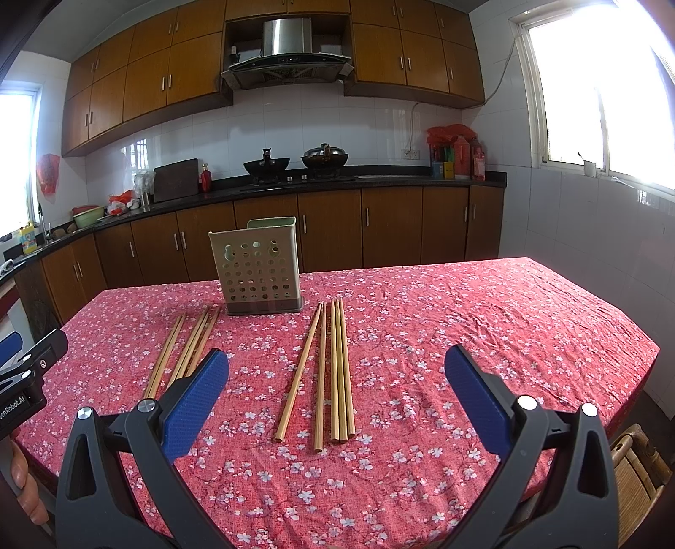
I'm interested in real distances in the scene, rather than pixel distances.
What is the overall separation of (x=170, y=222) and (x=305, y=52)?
1.464 m

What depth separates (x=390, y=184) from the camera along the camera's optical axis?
59.88 inches

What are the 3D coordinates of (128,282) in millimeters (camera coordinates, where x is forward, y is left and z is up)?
(1425, 1491, -54)

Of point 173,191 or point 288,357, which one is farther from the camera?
point 173,191

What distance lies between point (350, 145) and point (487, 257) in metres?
1.417

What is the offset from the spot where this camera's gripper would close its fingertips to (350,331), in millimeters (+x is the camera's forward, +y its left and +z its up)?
(238, -18, -44)

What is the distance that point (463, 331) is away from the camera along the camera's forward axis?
34.2 cm

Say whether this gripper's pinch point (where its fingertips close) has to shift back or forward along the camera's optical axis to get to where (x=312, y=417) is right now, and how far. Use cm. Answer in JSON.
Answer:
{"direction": "forward", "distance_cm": 10.0}

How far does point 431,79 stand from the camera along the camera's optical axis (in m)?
1.450

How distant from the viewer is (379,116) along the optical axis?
184.8 cm

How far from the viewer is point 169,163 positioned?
5.547 ft

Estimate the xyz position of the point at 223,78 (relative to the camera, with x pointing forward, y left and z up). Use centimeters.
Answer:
(126.8, 76.9, 132.4)

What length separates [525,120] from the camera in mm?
1242

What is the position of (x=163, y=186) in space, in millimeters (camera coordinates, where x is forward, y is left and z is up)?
(1680, 1407, 713)

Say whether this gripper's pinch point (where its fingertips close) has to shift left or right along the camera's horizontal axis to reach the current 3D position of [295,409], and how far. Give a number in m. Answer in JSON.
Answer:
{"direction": "left", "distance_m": 0.044}

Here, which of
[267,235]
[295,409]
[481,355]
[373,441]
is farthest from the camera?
[267,235]

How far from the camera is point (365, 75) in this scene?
4.567 ft

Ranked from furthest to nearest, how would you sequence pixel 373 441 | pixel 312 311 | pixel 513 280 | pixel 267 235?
pixel 513 280, pixel 312 311, pixel 267 235, pixel 373 441

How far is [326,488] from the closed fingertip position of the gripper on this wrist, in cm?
13.8

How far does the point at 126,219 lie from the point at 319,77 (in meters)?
1.716

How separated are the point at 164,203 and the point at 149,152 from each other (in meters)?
0.634

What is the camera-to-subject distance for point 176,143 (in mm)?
1642

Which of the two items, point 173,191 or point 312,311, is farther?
point 173,191

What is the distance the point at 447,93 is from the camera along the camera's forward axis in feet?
4.936

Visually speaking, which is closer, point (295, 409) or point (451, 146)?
point (295, 409)

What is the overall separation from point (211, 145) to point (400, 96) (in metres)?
1.567

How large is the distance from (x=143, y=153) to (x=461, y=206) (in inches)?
102.47
